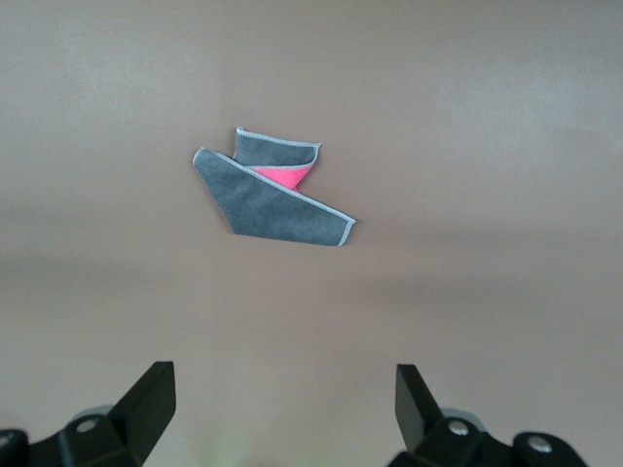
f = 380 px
In this photo, does point (302, 267) lie less than 30 centimetres from the point the shot was taken from? (Y/N)
N
In this photo, does point (564, 44) lie less than 30 centimetres from the point the shot was taken from? (Y/N)
N
In this photo, does point (250, 71) lie less than 70 centimetres from the point the shot was taken from? (Y/N)
Y
In this photo, does point (590, 279) lie less than 100 centimetres from the point the shot was taken from? (Y/N)
Y
